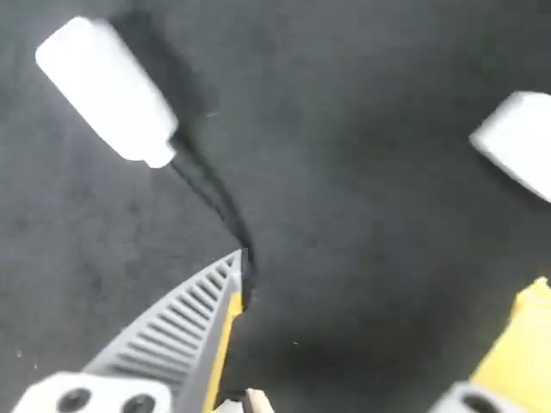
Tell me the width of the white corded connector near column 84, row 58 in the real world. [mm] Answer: 29
